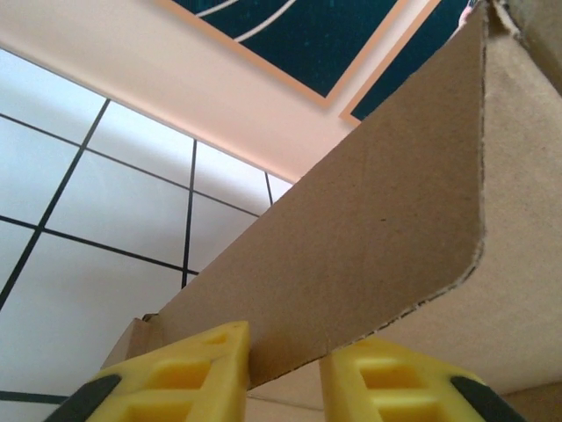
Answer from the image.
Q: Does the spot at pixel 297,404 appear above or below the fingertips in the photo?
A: below
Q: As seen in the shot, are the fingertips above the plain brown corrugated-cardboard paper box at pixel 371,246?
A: no
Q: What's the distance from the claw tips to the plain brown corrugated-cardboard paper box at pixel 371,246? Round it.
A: 4 cm
